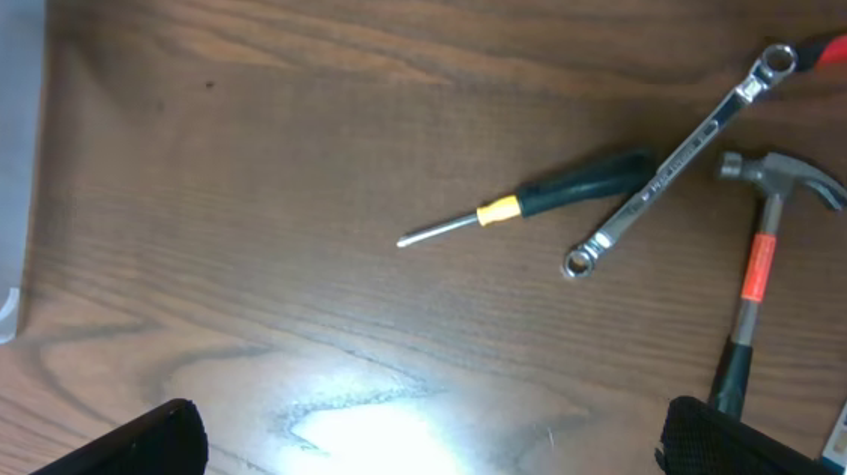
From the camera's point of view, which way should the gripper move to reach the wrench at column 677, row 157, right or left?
right
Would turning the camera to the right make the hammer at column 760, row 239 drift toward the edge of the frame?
no
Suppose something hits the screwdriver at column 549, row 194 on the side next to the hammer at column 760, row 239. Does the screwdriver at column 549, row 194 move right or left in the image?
left
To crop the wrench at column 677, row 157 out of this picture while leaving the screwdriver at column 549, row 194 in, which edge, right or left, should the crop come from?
right
